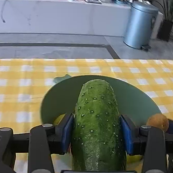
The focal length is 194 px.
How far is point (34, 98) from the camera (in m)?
0.395
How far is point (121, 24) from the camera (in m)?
1.829
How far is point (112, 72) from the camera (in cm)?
53.6
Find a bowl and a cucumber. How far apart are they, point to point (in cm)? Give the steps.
Bowl: pixel (131, 96), depth ≈ 36.0 cm
Cucumber: pixel (96, 127), depth ≈ 11.8 cm
Offset in the image plane ≈ 6.5 cm
Depth offset = 36.0 - 11.8 = 24.2 cm
Straight-line distance = √(offset in the image plane² + depth offset²) = √(6.5² + 24.2²) = 25.1 cm
